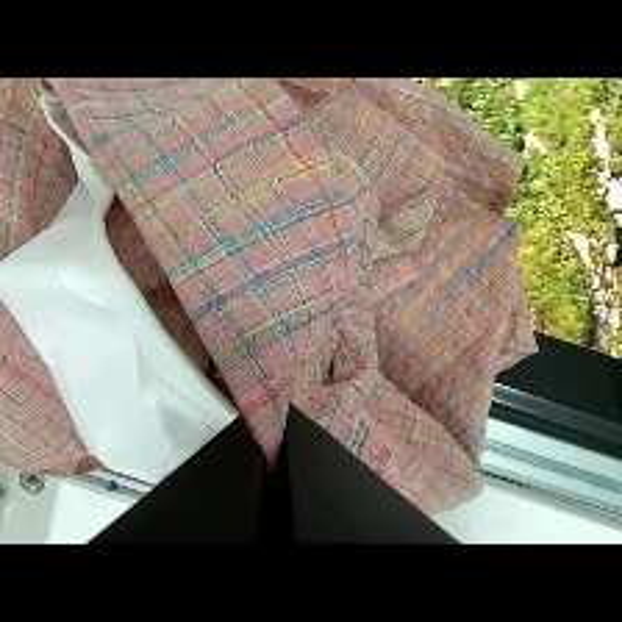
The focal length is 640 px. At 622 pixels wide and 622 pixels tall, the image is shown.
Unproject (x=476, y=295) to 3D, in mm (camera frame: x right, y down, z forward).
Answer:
(113, -27, 348)

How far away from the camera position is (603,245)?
0.372m

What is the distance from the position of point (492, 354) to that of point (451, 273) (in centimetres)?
5.4

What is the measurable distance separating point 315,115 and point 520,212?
140mm

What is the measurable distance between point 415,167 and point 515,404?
0.175 meters

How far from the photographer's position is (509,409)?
0.416 m

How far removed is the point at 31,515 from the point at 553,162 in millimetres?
438

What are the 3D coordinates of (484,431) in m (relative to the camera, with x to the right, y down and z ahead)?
(0.132, 0.053, 0.391)

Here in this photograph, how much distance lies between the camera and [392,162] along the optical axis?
0.331 metres

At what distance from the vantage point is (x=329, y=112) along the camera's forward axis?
32.0 cm

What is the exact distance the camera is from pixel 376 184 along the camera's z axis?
331 millimetres

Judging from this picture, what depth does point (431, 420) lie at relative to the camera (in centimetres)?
37.4

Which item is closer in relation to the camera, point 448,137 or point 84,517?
point 448,137

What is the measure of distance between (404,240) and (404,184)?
0.095 feet

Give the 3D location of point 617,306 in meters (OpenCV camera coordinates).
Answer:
(0.208, -0.023, 0.382)

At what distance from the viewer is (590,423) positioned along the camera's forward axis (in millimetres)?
410

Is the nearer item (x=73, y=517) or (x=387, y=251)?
(x=387, y=251)

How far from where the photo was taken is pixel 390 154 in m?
0.330

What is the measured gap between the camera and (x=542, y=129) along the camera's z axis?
0.360 metres

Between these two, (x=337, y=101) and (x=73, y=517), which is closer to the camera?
(x=337, y=101)

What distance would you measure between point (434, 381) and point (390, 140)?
5.58 inches
